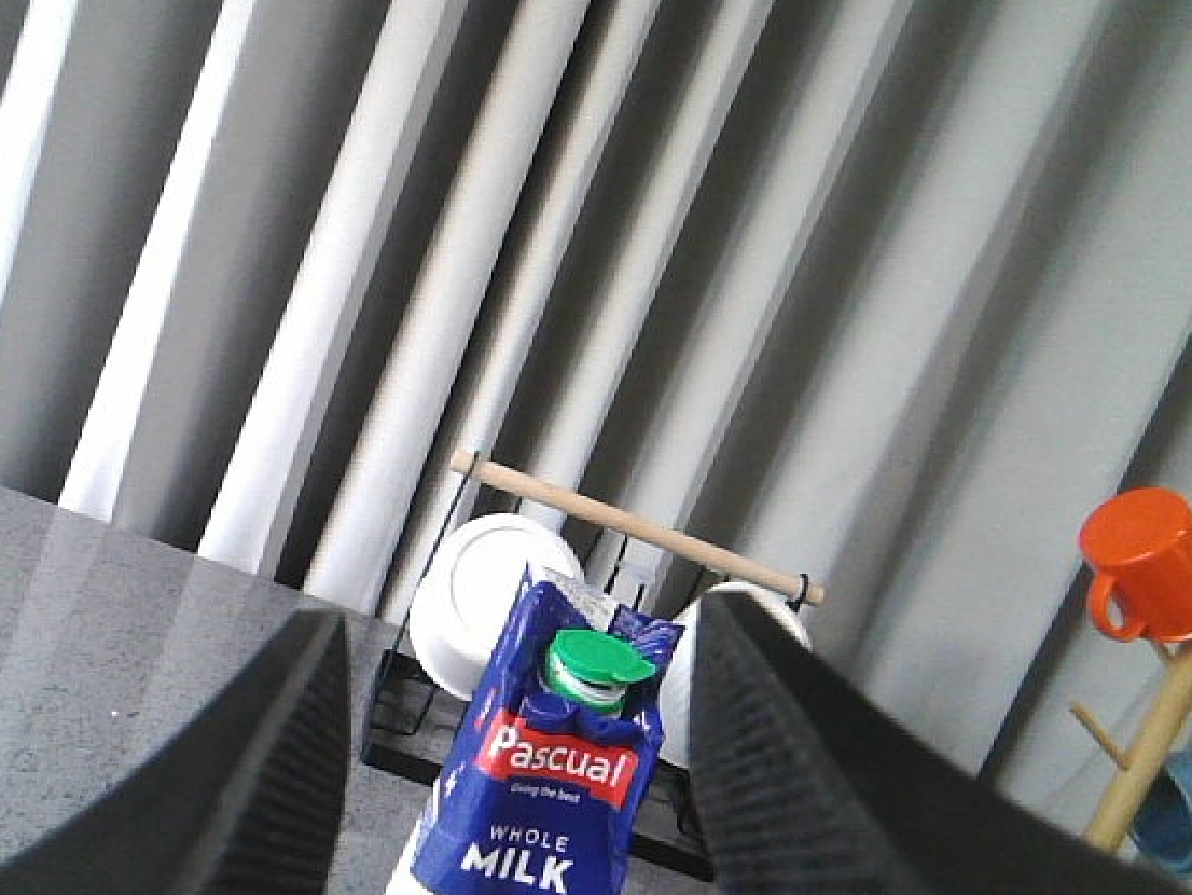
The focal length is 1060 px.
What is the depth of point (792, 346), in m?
0.796
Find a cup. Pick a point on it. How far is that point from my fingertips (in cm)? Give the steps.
Where the fingertips would meet: at (535, 711), depth ~ 11.6 cm
Cup: at (1158, 566), depth ~ 65.1 cm
Forward = object depth - fingertip depth = 65.1 - 11.6 = 53.5 cm
Right of the fingertips ~ 37.6 cm
Down from the fingertips ~ 6.2 cm
Distance = sqrt(forward**2 + right**2 + down**2) = sqrt(53.5**2 + 37.6**2 + 6.2**2) = 65.7 cm
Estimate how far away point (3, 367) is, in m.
0.767
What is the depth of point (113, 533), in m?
0.767
